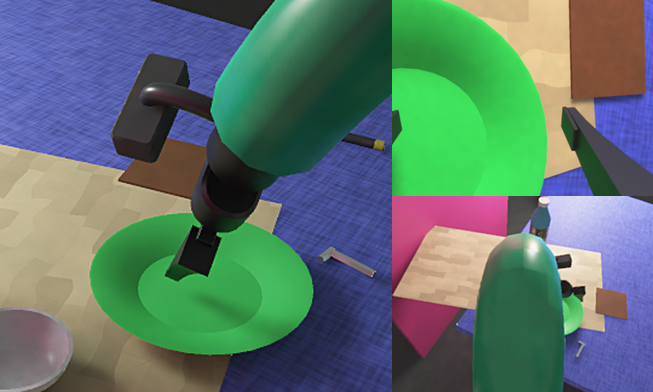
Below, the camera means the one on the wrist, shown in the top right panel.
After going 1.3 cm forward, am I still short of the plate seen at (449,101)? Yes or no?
yes

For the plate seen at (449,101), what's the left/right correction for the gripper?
Close to 2 cm left.

